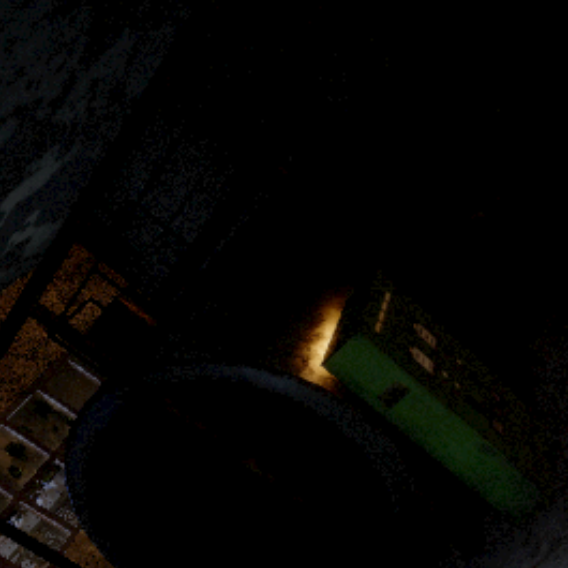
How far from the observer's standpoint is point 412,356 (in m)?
5.88

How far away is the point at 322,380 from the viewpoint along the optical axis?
5.93 meters

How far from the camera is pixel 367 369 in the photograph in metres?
5.68

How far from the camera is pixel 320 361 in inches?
243

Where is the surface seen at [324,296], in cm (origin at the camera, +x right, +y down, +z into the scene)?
(46, 19, 724)

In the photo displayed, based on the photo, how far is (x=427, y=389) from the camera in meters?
5.63

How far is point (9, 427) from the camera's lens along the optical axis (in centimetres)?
1424

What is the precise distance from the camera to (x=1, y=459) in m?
33.0

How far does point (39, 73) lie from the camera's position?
35.0 feet

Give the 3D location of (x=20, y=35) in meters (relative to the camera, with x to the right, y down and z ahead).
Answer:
(-2.92, -2.69, 9.45)

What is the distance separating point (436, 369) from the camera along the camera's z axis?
19.7 feet
